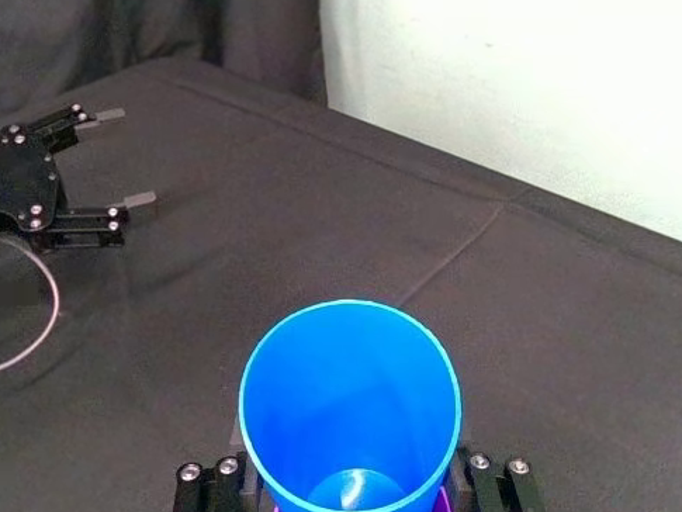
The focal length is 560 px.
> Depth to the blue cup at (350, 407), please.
185 mm.
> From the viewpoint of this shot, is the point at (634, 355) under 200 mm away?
No.
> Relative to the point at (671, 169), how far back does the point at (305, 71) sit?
168 mm.
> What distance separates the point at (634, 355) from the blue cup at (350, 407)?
234 mm.
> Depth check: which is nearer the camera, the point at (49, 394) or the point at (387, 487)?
The point at (387, 487).
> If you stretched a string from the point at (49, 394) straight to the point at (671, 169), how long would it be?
673 mm.
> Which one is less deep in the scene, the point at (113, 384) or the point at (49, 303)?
The point at (113, 384).
